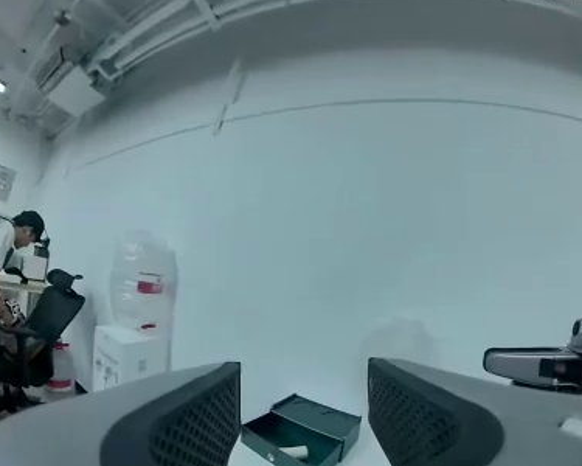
Point to any box.
(301, 438)
